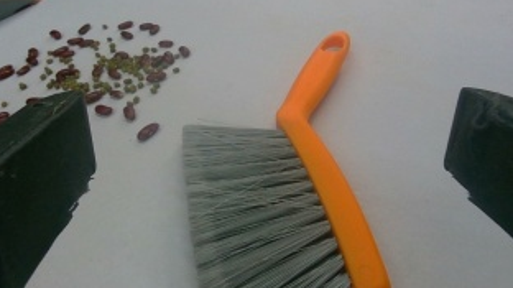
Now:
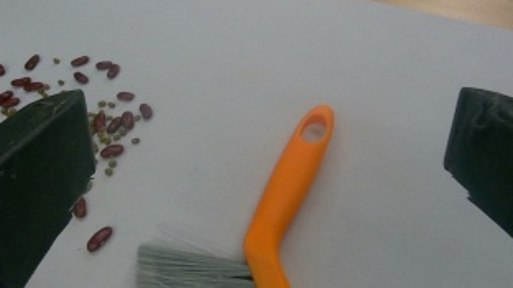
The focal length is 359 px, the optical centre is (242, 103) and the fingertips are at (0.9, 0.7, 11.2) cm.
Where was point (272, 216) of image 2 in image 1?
[300, 99]
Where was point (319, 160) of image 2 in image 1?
[340, 64]
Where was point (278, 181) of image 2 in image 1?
[305, 77]
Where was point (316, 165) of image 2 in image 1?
[338, 67]
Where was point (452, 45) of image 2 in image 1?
out of view
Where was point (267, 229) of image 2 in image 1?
[297, 107]
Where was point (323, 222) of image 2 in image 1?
[347, 110]
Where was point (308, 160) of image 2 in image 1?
[330, 63]
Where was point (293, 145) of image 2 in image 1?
[316, 55]
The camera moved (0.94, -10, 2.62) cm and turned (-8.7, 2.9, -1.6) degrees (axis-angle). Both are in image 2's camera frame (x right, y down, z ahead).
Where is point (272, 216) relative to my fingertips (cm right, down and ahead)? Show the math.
Same point in image 1: (300, 99)
Lens distortion: small
Corrected for the turn = (300, 99) rotated by (8.7, -2.9, 1.6) degrees = (283, 46)
Disparity in y = 46 - 216 = -170 px
Pixels from centre = 46 - 103 = -57 px
Depth = (focal length × move down - pixels from centre × move ahead) / disparity = (359 × (-10) - (-57) × 2.62) / (-170) = (-3590 - (-149.34)) / (-170) = -3440.66 / (-170) = 20.2 cm
Right of the camera = (x - centre x) × depth / focal length = (272 - 242) × 20.2 / 359 = 1.7 cm
Down from the camera = (y - centre y) × depth / focal length = (216 - 103) × 20.2 / 359 = 6.4 cm
From the fingertips = (right, down, depth) - fingertips = (1.7, 6.4, 20.2) - (0.9, 0.7, 11.2) = (0.8, 5.7, 9.0) cm
Would the fingertips close on that exact spot? no
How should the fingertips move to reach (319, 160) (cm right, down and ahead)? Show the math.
Same point in image 1: (340, 64)
Lens distortion: small
Corrected for the turn = (340, 64) rotated by (8.7, -2.9, 1.6) degrees = (325, 11)
Disparity in y = 11 - 160 = -149 px
Pixels from centre = 11 - 103 = -92 px
Depth = (focal length × move down - pixels from centre × move ahead) / disparity = (359 × (-10) - (-92) × 2.62) / (-149) = (-3590 - (-241.04)) / (-149) = -3348.96 / (-149) = 22.5 cm
Right of the camera = (x - centre x) × depth / focal length = (319 - 242) × 22.5 / 359 = 4.8 cm
Down from the camera = (y - centre y) × depth / focal length = (160 - 103) × 22.5 / 359 = 3.6 cm
From the fingertips = (right, down, depth) - fingertips = (4.8, 3.6, 22.5) - (0.9, 0.7, 11.2) = (3.9, 2.9, 11.3) cm
Would the fingertips close on that exact spot? no
